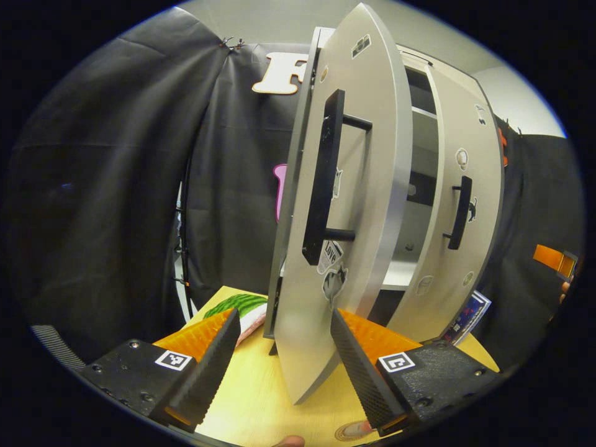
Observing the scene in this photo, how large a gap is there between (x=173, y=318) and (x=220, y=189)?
0.69 metres

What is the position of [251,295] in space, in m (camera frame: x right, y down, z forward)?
(-0.148, 0.262, 0.583)

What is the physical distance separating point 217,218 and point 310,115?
58.0 centimetres

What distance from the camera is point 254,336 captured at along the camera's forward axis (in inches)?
20.19

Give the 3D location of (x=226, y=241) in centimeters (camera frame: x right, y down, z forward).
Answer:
(-28.8, 8.4, 76.4)

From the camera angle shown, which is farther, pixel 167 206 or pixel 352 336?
pixel 167 206

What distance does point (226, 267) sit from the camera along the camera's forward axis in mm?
790

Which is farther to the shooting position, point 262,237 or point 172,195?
point 262,237

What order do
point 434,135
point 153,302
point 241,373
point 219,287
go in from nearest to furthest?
point 241,373, point 434,135, point 153,302, point 219,287

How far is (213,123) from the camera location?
643 mm

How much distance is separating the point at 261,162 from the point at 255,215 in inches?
8.99

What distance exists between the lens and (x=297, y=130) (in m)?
0.33

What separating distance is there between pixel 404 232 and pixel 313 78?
1.934 feet

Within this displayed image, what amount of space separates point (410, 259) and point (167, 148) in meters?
0.91

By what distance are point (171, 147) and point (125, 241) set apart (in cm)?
36.9

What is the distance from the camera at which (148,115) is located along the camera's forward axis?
1.203 feet

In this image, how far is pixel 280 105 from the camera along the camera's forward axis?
647 mm

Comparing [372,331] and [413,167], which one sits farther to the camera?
[413,167]

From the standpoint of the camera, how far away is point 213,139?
0.66 m

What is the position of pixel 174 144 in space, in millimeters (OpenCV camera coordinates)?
(-412, -307, 527)

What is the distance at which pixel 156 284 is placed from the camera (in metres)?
0.55

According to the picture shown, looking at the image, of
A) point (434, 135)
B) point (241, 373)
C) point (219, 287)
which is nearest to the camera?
point (241, 373)

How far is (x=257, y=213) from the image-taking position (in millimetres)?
737
